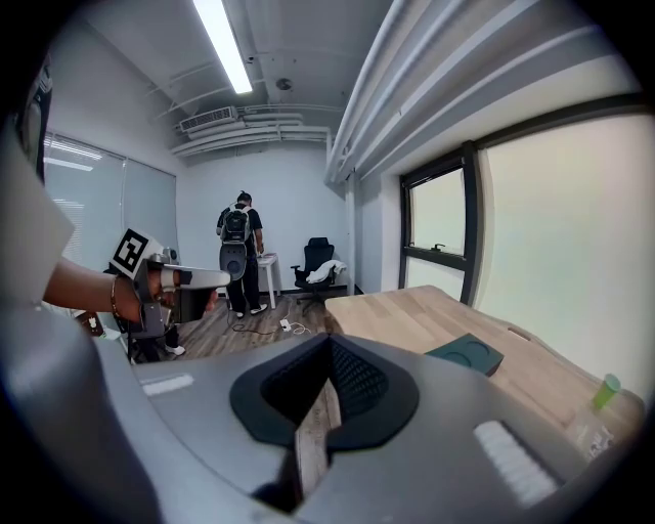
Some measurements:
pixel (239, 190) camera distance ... 95 in
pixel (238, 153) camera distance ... 90 in
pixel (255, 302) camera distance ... 83 in
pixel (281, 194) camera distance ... 100 in
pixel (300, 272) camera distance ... 89 in
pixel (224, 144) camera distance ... 76 in
